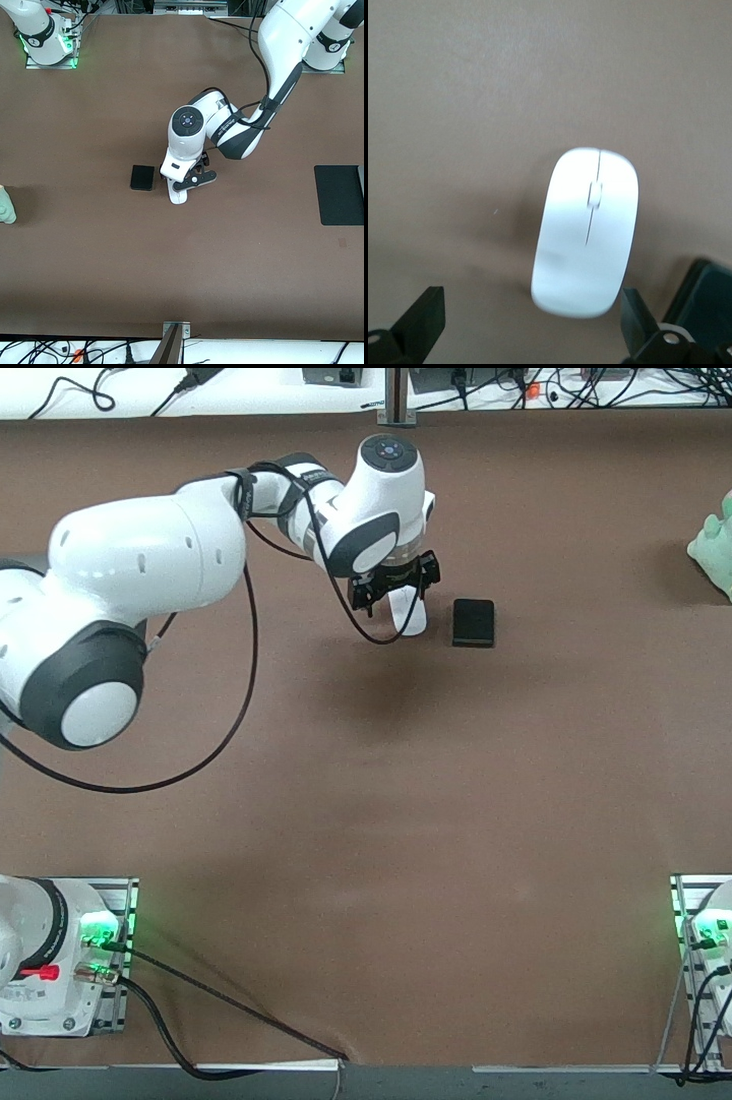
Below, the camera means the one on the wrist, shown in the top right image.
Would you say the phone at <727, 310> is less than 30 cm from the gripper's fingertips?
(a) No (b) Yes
(b)

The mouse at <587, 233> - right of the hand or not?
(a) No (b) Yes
(b)

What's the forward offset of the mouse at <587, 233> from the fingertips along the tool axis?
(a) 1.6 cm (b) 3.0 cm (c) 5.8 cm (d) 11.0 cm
(a)

